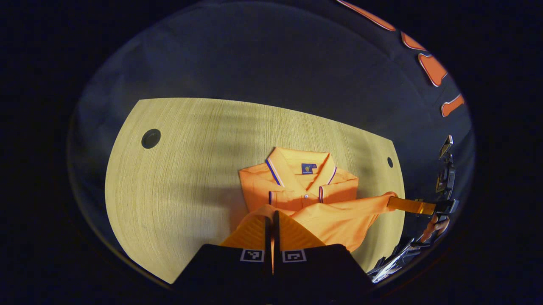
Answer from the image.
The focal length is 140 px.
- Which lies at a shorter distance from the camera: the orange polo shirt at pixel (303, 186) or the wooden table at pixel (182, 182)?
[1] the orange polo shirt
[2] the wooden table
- [2] the wooden table
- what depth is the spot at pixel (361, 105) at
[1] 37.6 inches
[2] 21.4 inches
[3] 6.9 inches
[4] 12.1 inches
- [4] 12.1 inches
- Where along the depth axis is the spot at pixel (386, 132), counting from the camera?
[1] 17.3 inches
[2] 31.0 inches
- [1] 17.3 inches
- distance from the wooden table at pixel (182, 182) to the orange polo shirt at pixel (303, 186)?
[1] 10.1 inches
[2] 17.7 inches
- [1] 10.1 inches
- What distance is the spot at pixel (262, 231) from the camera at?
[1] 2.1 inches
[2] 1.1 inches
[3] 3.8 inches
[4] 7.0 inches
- [3] 3.8 inches
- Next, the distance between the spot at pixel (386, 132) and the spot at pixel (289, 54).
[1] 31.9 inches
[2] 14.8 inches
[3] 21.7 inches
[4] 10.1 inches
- [3] 21.7 inches
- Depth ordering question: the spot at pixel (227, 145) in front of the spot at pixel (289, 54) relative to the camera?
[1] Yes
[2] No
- [2] No
